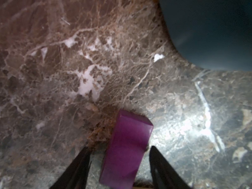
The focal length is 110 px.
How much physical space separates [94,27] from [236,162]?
0.18 m

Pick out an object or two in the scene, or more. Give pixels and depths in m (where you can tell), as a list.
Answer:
- purple brick (126,150): 0.087 m
- storage bin (216,32)

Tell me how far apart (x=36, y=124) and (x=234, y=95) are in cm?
18.2

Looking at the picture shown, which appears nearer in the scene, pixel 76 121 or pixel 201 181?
pixel 76 121

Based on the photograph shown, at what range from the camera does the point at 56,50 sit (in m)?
0.08

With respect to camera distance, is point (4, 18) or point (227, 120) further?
point (227, 120)

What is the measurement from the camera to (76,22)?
0.08 m

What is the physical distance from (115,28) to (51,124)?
0.10m

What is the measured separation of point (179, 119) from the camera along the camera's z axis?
0.338ft

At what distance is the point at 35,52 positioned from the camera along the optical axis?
83 millimetres

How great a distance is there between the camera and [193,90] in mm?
100

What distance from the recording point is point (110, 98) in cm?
9.4

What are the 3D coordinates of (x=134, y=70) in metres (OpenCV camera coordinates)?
(0.007, -0.020, 0.093)

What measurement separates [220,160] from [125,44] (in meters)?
0.14

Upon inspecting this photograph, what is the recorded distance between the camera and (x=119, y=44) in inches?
3.48

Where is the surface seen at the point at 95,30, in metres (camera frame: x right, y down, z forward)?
(-0.025, -0.049, 0.085)

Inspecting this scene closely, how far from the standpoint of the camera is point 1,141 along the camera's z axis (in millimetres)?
90
